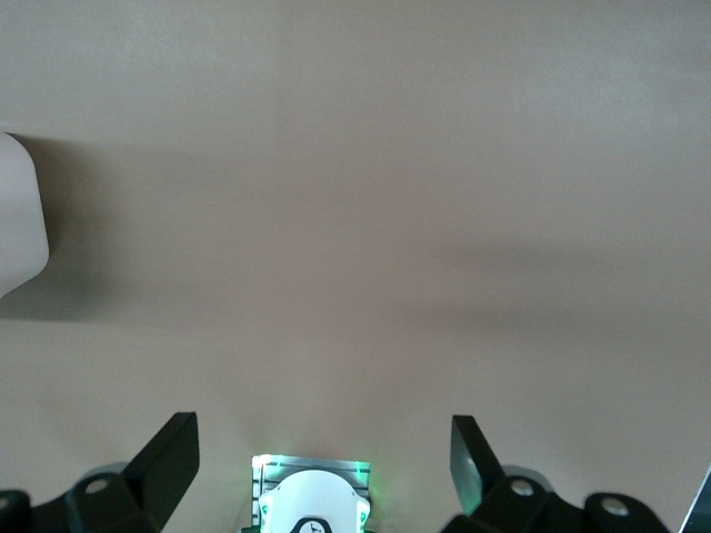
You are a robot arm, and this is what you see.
Comparing how far the box at (17, 211) and the surface at (692, 430) are from the camera, the farther is the surface at (692, 430).
Comparing how far the surface at (373, 431) and the surface at (491, 245) are from the camera, the farther is the surface at (373, 431).
Comparing how far the surface at (449, 500) and the surface at (337, 239) are from the camera, the farther is the surface at (449, 500).
Comparing how far the surface at (148, 378) and the surface at (376, 156) are from the camera, the farther is the surface at (148, 378).
The 3D distance between the box at (17, 211) and the surface at (337, 239) comes to fifteen inches.
In the real scene, the surface at (692, 430) and the surface at (491, 245) are separated by nineteen inches, point to point.
The actual distance between the surface at (376, 156) and the surface at (148, 378) is close to nineteen inches.
